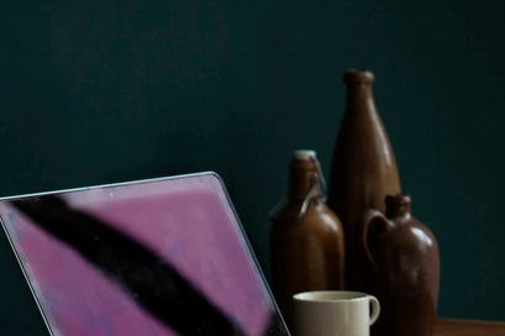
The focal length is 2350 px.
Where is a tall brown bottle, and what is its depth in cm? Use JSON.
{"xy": [361, 172], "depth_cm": 272.1}
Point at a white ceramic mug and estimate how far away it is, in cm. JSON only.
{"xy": [333, 319], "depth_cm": 248.5}
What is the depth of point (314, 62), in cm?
292.4
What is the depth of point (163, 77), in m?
2.747
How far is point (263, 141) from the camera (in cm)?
287.6
